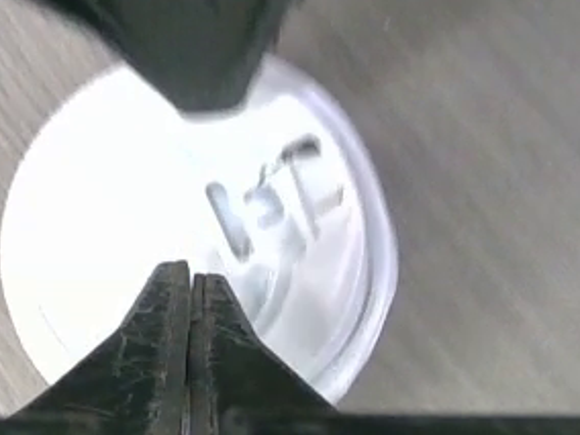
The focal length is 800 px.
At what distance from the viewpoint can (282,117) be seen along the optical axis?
0.565 ft

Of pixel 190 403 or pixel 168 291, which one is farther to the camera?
pixel 168 291

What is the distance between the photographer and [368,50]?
27.8cm

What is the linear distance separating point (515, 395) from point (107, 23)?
0.20 meters

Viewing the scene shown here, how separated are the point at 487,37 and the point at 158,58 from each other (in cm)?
17.2

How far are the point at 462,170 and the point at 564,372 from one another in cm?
7.4

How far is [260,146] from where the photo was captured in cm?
17.2

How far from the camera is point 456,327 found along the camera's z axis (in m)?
0.27

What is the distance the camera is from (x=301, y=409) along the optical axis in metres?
0.08

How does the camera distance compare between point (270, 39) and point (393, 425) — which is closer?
point (393, 425)

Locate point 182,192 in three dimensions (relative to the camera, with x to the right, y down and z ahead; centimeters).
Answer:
(-2.3, -0.5, 17.3)

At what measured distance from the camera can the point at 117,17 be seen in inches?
4.94

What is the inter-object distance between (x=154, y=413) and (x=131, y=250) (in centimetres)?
9.4

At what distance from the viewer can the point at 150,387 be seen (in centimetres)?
8.9

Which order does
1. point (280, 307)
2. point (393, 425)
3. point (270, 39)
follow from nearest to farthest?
point (393, 425), point (270, 39), point (280, 307)

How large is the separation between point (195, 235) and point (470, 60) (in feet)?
0.47

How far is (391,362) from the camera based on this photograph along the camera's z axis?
0.900ft

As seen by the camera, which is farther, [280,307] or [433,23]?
[433,23]

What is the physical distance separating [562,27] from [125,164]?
0.562ft

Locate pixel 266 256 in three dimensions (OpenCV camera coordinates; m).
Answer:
(-0.005, 0.008, 0.171)

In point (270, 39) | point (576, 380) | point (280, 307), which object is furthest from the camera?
point (576, 380)

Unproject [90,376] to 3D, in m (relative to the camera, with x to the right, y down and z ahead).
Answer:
(-0.023, 0.019, 0.092)

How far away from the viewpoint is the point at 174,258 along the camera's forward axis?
0.17m
